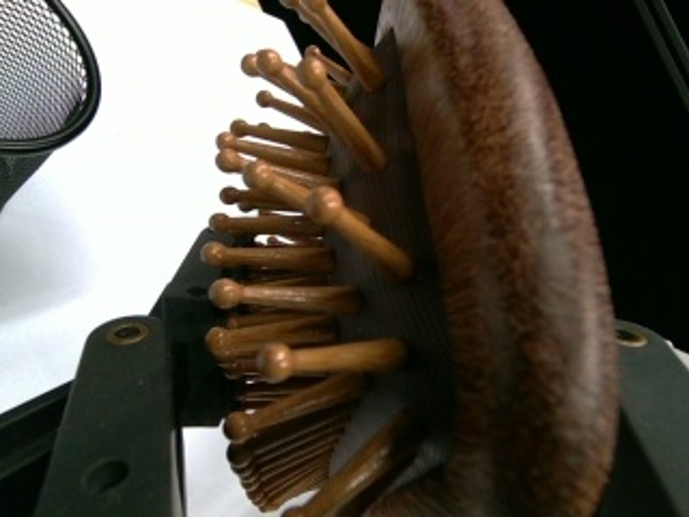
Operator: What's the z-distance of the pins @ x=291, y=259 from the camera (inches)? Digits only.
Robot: 3.6
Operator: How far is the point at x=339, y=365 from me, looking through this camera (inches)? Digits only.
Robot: 2.7
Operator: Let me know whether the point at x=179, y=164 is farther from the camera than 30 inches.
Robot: No.
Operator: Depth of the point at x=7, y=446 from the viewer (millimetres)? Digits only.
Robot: 67
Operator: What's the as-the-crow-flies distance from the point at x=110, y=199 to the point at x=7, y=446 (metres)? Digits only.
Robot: 0.242
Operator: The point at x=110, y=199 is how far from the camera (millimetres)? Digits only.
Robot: 280
